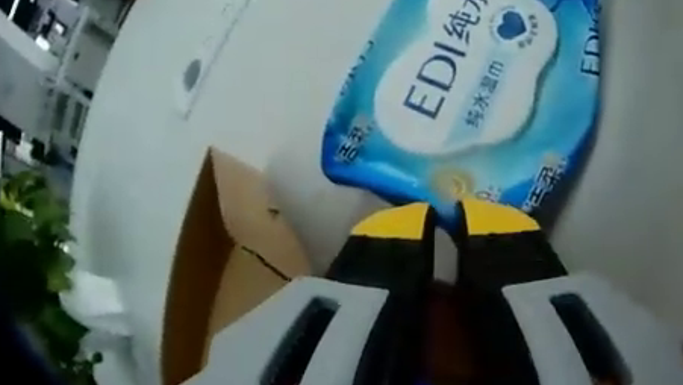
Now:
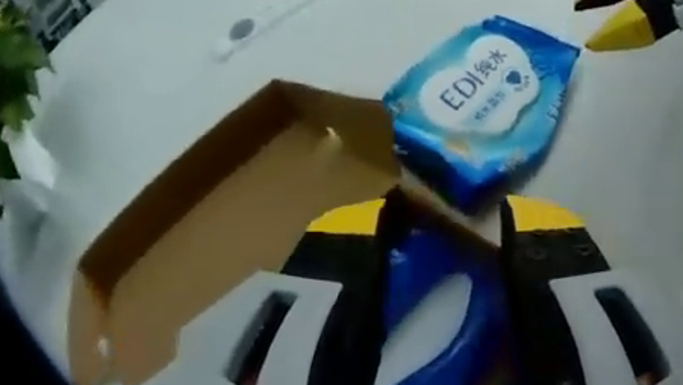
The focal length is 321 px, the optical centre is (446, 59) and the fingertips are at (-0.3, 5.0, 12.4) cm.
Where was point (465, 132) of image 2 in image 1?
[459, 152]
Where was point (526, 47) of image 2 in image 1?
out of view
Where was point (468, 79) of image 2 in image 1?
[440, 55]
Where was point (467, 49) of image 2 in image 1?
[427, 1]
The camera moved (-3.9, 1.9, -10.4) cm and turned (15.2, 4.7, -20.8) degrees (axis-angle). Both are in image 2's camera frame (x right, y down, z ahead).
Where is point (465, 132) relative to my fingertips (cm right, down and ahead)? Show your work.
Same point in image 1: (459, 152)
Lens distortion: small
Corrected for the turn = (459, 152) rotated by (-15.2, -4.7, 20.8) degrees = (378, 247)
Disparity in y = 247 - 132 = 115 px
Pixels from centre = 247 - 59 = 188 px
Depth = (focal length · move down - pixels from centre · move ahead) / disparity = (321 · 1.9 - 188 · (-10.4)) / 115 = (609.9 - (-1955.2)) / 115 = 2565.1 / 115 = 22.3 cm
Right of the camera = (x - centre x) · depth / focal length = (465 - 446) · 22.3 / 321 = 1.3 cm
Down from the camera = (y - centre y) · depth / focal length = (132 - 59) · 22.3 / 321 = 5.1 cm
Offset = (right, down, depth) - fingertips = (1.3, 5.1, 22.3) - (-0.3, 5.0, 12.4) = (1.6, 0.1, 9.9) cm
Would the fingertips close on that exact spot? no
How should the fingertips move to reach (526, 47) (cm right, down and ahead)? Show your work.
Same point in image 1: out of view, so can't triangulate
Depth by eye ≈ 29.0 cm
Right of the camera ≈ 7.4 cm
Down from the camera ≈ -1.1 cm
Offset = (right, down, depth) - fingertips = (7.4, -1.1, 29.0) - (-0.3, 5.0, 12.4) = (7.7, -6.1, 16.6) cm
Would the fingertips close on that exact spot? no
